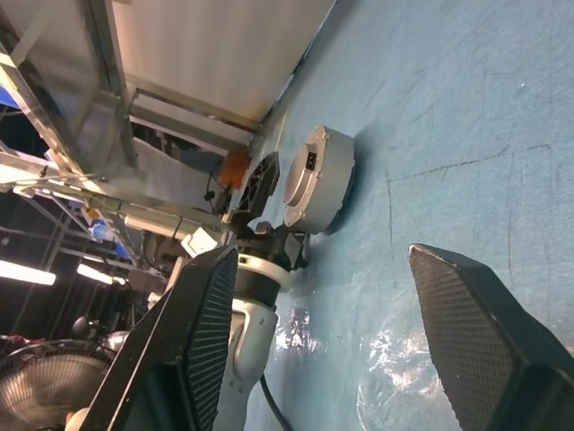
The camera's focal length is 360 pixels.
**Checking: how far is pixel 161,327 from my camera right now (inches)? No need to be exact. Answer in JSON.**
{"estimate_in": 3}

**Checking: how far is pixel 331,337 from my camera right now (inches)? No need to be exact. Answer in JSON.**
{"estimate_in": 10}

**Checking: how far is pixel 387,130 from my camera right now (inches)? No need to be exact. Answer in JSON.**
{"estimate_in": 11}

**Checking: how far is pixel 439,361 from my camera right now (inches)? No need to be exact. Answer in JSON.**
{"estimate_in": 3}

**Checking: how far is pixel 195,367 from my camera right now (inches)? No need to be exact. Answer in JSON.**
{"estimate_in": 3}

**Checking: how far is pixel 14,76 from my camera right now (inches)? No need to be exact. Answer in JSON.**
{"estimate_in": 20}

